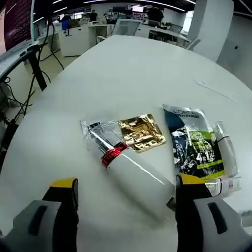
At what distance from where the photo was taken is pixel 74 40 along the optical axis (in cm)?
162.7

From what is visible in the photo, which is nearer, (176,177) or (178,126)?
(176,177)

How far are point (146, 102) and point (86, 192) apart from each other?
0.20m

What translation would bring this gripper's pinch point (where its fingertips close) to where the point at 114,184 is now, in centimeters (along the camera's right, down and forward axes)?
(-1.4, 2.8, 1.1)

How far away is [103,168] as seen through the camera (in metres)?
0.15

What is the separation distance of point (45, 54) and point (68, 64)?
1330 millimetres

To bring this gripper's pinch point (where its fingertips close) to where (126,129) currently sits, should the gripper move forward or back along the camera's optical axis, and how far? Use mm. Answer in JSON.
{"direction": "forward", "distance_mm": 58}

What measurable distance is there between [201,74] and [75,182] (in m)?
0.54

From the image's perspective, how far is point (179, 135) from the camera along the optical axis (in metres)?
0.18

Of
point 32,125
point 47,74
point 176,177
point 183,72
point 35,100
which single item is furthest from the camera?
point 47,74

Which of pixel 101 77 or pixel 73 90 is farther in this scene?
pixel 101 77

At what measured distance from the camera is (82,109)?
0.20 meters

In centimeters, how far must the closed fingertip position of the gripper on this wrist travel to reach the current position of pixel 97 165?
4.7

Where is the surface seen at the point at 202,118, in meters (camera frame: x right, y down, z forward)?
(0.167, -0.016, 0.201)

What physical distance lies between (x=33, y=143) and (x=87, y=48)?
8.109 feet

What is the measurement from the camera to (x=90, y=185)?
0.431 feet

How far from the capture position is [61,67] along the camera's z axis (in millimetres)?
1698

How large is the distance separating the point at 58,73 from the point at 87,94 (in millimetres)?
2003

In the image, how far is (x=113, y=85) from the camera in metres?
0.25

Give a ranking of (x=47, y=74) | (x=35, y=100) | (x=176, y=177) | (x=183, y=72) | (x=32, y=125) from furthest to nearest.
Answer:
1. (x=47, y=74)
2. (x=183, y=72)
3. (x=35, y=100)
4. (x=32, y=125)
5. (x=176, y=177)

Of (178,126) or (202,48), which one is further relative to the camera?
(202,48)

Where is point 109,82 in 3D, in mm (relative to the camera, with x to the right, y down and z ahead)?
(-42, -108, 257)

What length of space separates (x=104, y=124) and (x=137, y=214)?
0.15m

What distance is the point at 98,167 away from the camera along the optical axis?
0.15 metres

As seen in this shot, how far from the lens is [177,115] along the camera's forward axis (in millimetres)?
201

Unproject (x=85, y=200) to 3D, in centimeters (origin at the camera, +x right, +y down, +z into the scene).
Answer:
(-5.5, 10.0, 11.8)

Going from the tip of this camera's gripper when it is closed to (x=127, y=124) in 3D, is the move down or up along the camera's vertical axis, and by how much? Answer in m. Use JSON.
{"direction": "up", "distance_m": 0.053}
